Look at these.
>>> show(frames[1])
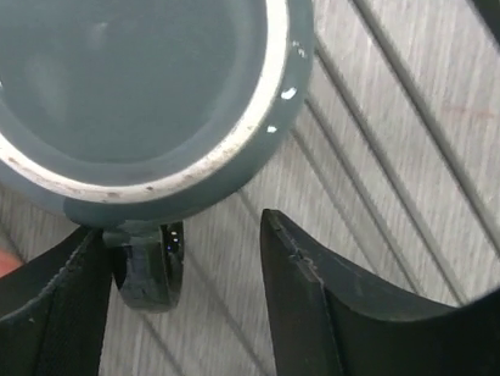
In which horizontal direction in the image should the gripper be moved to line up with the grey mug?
left
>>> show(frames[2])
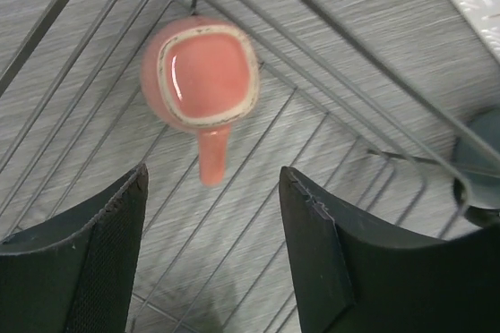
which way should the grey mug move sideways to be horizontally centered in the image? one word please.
left
